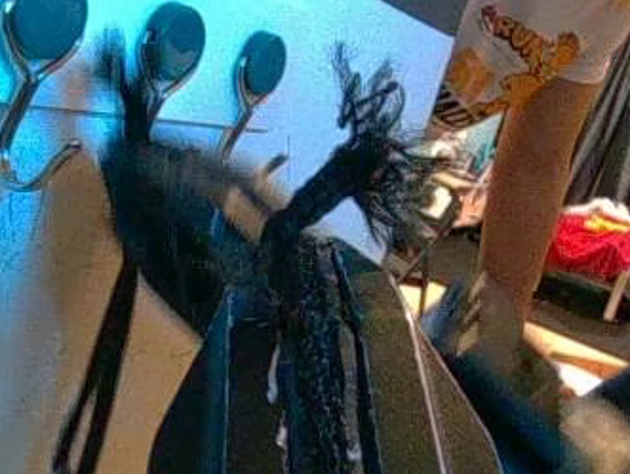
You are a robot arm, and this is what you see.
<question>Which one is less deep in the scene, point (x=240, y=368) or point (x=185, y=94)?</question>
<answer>point (x=240, y=368)</answer>
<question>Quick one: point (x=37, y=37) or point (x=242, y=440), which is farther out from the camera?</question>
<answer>point (x=37, y=37)</answer>
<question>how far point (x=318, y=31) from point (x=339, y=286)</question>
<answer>around 6.3 in</answer>
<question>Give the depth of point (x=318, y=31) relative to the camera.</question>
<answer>around 9.3 in</answer>
